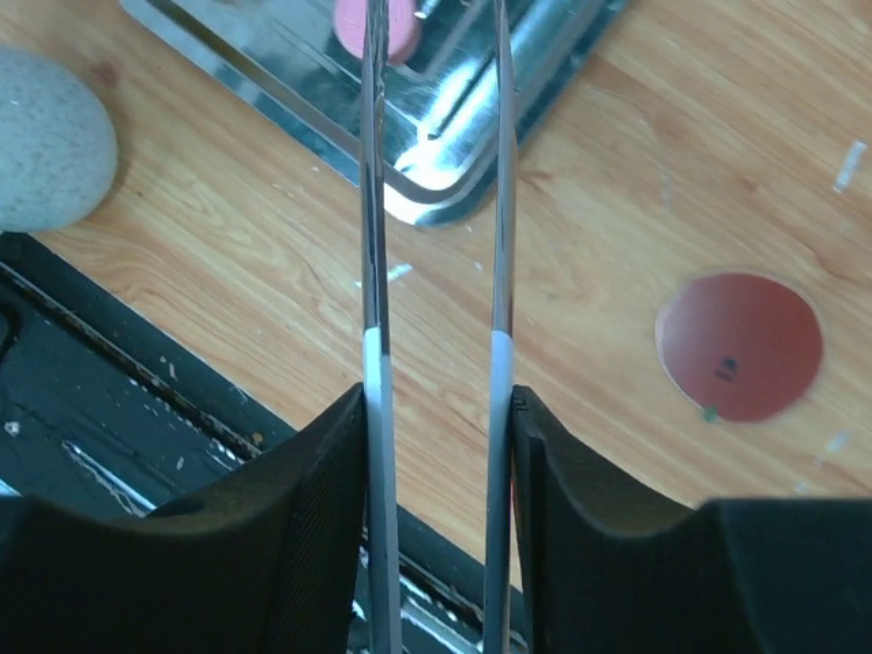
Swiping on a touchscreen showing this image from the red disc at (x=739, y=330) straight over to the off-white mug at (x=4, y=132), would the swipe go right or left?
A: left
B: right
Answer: A
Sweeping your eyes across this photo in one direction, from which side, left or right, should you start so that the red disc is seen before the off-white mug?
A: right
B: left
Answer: A
